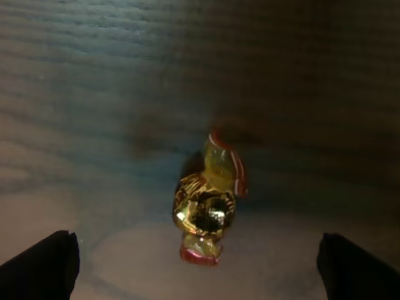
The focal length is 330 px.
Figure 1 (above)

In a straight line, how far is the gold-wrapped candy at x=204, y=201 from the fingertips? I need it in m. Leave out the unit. 0.015
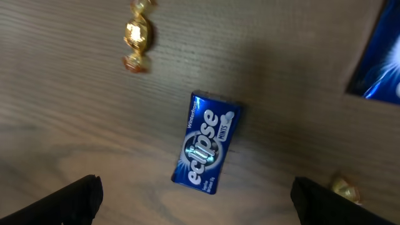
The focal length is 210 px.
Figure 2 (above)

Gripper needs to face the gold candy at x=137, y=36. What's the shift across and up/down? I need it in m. left: 0.048, up: 0.053
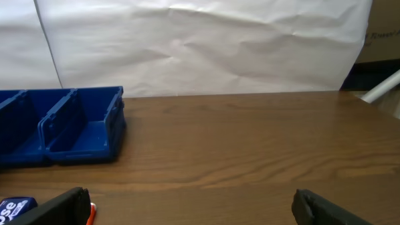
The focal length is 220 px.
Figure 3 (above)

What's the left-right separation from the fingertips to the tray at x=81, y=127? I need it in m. left: 0.239
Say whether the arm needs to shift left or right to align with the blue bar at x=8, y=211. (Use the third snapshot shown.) left
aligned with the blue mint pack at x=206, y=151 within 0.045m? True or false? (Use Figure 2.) True
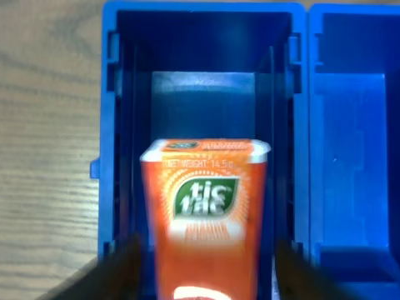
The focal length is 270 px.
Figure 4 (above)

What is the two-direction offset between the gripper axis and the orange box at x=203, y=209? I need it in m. right: 0.000, up: 0.015
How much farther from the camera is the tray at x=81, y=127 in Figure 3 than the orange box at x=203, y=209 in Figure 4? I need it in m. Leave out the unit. 0.359
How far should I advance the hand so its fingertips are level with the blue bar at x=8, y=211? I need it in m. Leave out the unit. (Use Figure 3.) 0.099
